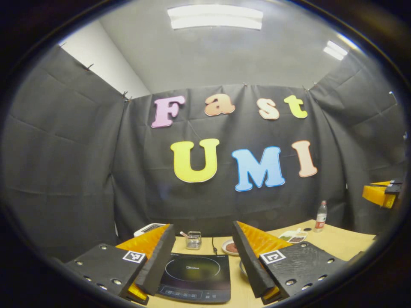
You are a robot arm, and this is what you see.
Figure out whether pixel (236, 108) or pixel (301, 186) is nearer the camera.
Pixel (301, 186) sits closer.
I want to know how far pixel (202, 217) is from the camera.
I'd say 857 millimeters.
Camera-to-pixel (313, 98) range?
The depth is 934 millimeters.
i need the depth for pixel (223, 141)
It's about 993 millimeters away.
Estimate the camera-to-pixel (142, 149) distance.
Roughly 1009 millimeters from the viewpoint.
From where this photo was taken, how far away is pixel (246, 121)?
1032 millimeters, roughly.
